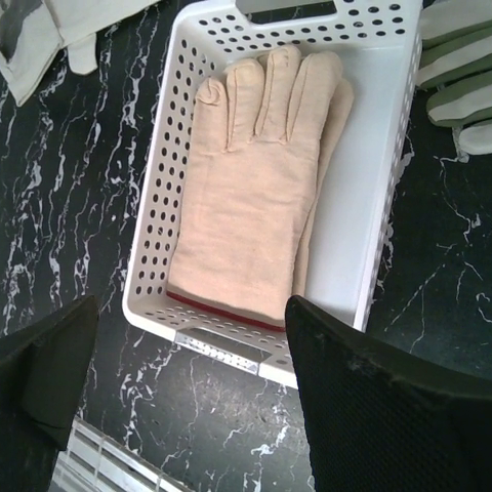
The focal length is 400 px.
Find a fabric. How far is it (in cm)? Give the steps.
Position in the image: (253, 154)
Edges: (220, 310), (277, 48)
Span in the image = sqrt((277 - 220)^2 + (310 - 48)^2) = 268 px
True span: about 24.2 cm
Distance from the camera = focal length * true span / span in the image = 400 * 24.2 / 268 = 36.1 cm
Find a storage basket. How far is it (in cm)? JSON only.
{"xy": [372, 33], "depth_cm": 32.5}
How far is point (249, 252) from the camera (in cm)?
36.0
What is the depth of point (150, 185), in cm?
37.3
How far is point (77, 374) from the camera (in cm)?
12.2
